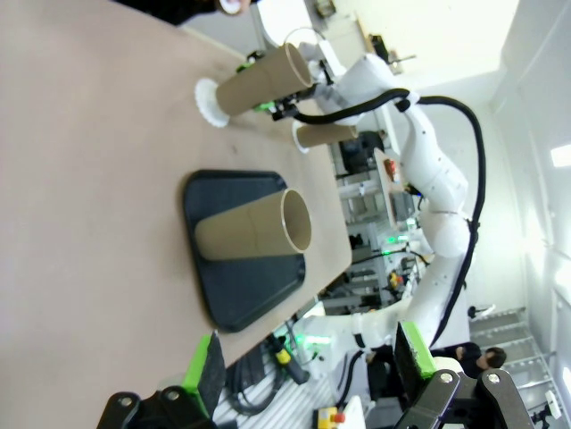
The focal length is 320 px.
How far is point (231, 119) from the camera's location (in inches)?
24.35

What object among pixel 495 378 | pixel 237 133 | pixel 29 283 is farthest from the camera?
pixel 237 133

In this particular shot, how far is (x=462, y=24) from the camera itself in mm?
3686

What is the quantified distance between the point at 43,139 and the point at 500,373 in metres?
0.41

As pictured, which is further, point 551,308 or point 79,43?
point 551,308

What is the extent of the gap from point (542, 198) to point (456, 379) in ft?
14.22

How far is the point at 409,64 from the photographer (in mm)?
4170

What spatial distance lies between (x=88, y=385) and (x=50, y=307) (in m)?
0.09

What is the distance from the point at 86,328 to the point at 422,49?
5121 mm

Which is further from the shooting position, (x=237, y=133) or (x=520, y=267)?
(x=520, y=267)

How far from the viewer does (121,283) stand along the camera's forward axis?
1.134 ft

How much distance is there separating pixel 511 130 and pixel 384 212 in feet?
9.02

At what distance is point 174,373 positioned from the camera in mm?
378

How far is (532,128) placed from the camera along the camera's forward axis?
2939 millimetres

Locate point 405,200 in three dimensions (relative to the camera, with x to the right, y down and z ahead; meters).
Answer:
(0.889, -0.139, 2.306)

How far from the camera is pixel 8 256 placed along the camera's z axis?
0.23 meters

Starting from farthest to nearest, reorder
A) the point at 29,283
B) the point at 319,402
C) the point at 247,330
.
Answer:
1. the point at 319,402
2. the point at 247,330
3. the point at 29,283

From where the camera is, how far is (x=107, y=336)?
310mm

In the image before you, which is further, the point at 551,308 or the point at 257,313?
the point at 551,308

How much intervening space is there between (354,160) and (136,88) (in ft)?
10.64

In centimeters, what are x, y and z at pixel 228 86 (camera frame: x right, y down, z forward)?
(-10.4, -24.1, 54.9)

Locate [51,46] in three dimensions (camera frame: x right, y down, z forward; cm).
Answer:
(-29.1, -21.4, 28.4)

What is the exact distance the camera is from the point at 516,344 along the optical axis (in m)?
3.43
